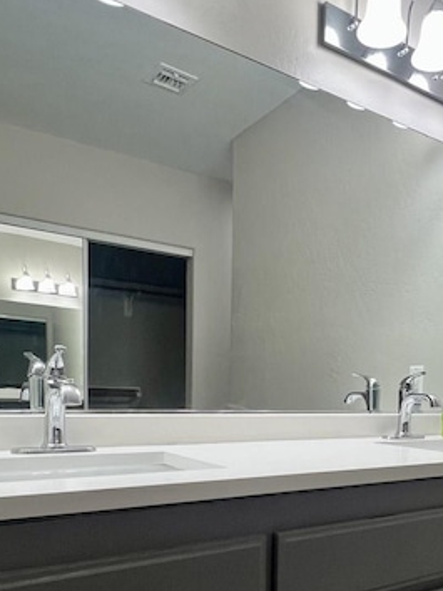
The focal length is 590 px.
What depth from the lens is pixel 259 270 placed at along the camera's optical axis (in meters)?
1.66

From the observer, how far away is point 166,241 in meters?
1.54

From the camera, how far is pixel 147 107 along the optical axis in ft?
5.14

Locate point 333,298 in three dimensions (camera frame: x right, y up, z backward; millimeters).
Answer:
(347, -25, -1800)

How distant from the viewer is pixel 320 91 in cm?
181

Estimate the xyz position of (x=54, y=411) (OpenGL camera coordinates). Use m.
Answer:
(-0.34, -0.25, -1.27)

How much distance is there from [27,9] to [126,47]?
0.20 metres

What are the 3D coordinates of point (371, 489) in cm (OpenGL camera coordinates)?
(27, -35, -99)

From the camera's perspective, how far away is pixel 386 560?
98 cm

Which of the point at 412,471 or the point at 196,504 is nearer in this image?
the point at 196,504

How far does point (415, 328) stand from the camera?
1.90m

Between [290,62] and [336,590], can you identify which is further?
[290,62]

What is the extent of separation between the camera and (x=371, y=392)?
70.6 inches

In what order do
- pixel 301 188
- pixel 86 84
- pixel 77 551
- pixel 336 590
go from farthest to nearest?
1. pixel 301 188
2. pixel 86 84
3. pixel 336 590
4. pixel 77 551

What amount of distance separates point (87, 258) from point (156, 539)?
80cm

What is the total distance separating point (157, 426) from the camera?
4.68 ft

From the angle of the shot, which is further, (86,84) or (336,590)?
(86,84)

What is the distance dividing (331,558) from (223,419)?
2.07 feet

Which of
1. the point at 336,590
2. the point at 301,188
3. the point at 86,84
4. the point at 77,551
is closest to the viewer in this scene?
the point at 77,551

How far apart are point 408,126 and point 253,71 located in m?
0.59

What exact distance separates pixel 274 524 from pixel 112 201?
2.92ft

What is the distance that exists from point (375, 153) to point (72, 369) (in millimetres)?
1164

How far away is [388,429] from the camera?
1794 mm
